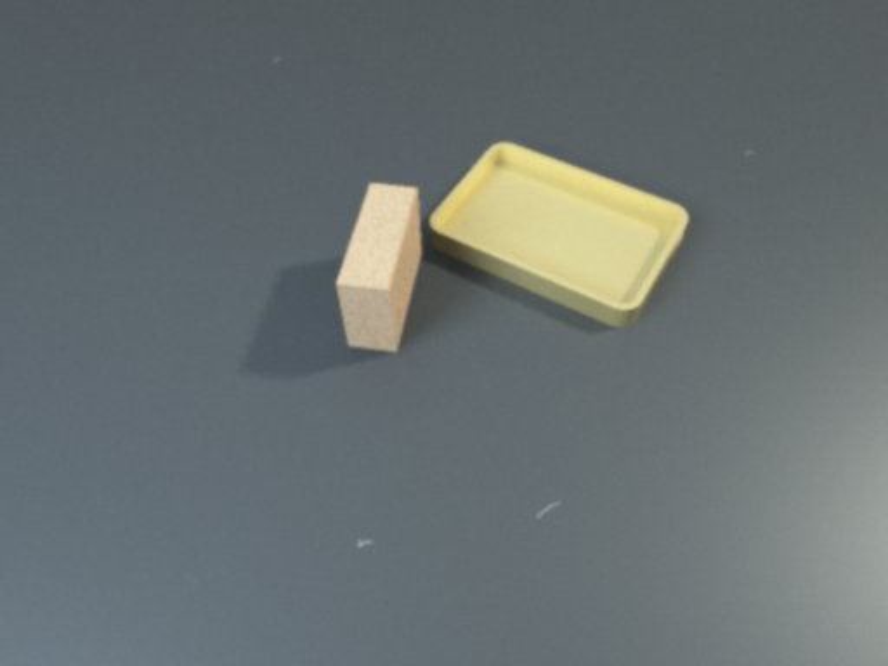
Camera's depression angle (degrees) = 53
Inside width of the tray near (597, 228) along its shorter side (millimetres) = 60
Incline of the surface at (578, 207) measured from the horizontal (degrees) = 0
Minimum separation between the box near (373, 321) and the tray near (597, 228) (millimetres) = 7
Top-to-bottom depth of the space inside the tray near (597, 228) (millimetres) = 8
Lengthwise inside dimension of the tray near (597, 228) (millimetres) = 88
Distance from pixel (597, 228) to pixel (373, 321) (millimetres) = 111
